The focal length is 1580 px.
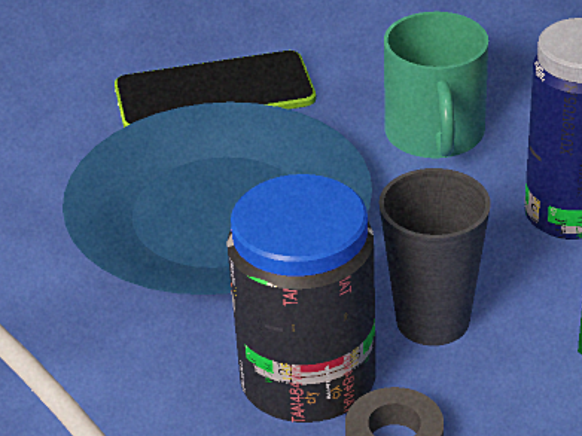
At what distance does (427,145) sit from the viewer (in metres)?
1.181

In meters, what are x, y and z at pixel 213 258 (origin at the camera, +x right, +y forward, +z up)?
(-0.054, 1.105, -0.028)

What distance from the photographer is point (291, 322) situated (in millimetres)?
924

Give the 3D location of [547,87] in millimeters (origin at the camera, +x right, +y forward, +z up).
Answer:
(168, 1033, 86)

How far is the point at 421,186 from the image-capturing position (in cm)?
101.7

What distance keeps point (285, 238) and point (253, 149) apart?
292 millimetres

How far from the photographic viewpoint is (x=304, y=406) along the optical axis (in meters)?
0.968

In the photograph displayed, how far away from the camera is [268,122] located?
47.43 inches

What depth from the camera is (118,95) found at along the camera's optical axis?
4.122ft

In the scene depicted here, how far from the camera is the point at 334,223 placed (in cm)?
91.9

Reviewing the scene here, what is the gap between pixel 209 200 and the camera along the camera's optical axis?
1.155m

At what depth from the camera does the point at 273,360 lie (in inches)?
37.39

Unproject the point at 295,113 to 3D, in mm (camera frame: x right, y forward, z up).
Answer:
(3, 1204, 79)
